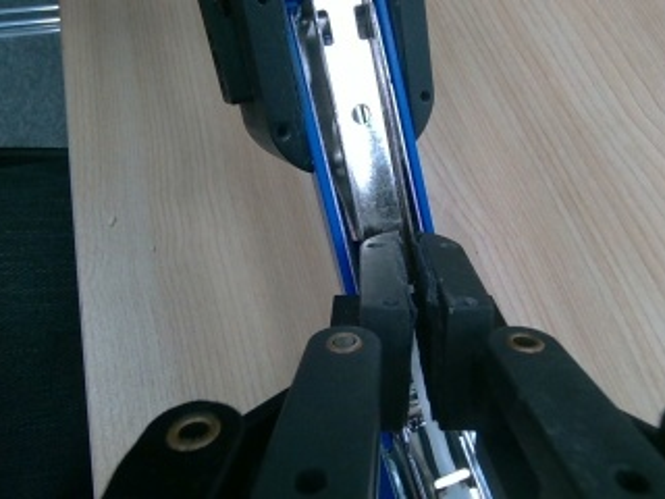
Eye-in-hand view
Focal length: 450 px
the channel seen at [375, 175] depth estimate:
3.7 inches.
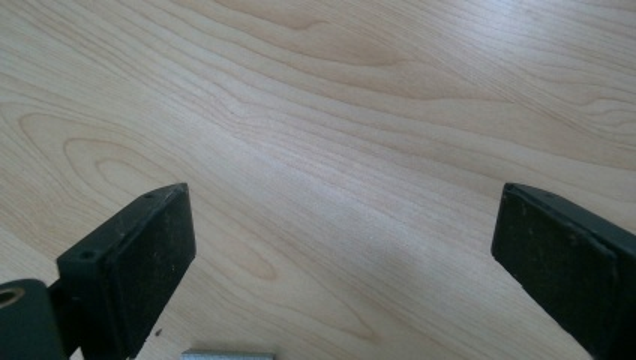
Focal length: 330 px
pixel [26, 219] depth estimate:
5.9 inches.
